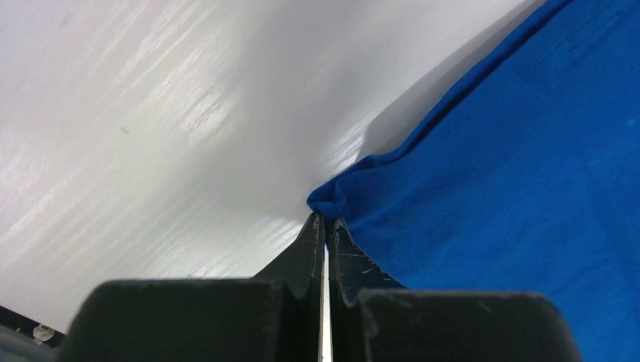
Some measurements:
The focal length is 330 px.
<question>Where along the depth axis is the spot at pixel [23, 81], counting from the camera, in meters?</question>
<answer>0.112 meters, roughly.</answer>
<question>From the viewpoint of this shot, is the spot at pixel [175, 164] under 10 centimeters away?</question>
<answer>no</answer>
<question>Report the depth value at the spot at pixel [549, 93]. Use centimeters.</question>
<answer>Looks like 13.9 centimeters.</answer>
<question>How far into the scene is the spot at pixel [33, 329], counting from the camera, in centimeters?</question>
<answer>That's 15.8 centimeters.</answer>
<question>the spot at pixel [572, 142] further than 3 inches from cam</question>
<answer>yes</answer>
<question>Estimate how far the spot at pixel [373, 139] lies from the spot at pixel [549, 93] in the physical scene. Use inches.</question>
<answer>About 3.1 inches.</answer>
